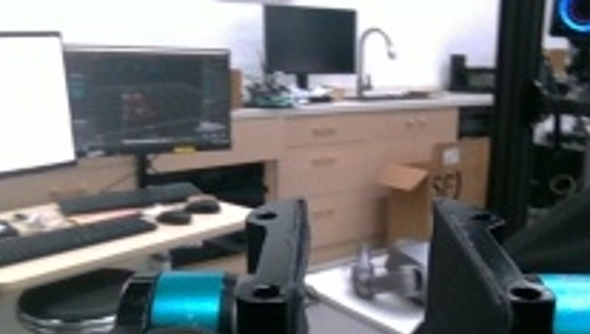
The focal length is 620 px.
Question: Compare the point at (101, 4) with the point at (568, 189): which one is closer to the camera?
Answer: The point at (101, 4).

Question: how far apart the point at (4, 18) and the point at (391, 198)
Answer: 6.7 feet.

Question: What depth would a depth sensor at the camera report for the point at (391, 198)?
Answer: 10.8 feet.

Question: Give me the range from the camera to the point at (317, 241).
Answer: 10.8 feet.

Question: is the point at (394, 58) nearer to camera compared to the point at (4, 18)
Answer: No.

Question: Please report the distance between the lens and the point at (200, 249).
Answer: 9.7 feet.

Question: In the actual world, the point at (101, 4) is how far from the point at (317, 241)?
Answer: 5.3 feet.

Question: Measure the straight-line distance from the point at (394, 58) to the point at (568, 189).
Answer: 4.6 feet.

